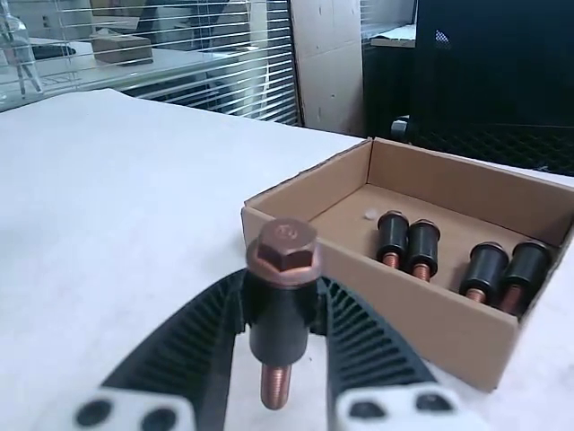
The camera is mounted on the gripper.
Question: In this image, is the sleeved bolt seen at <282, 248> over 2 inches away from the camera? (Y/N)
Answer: Y

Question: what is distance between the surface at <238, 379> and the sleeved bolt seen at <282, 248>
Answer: 11.7 centimeters

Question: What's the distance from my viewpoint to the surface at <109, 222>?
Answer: 33.6 centimeters

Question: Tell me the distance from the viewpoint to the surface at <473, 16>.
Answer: 63.4 centimeters

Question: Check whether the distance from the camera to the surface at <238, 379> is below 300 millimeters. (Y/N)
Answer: Y

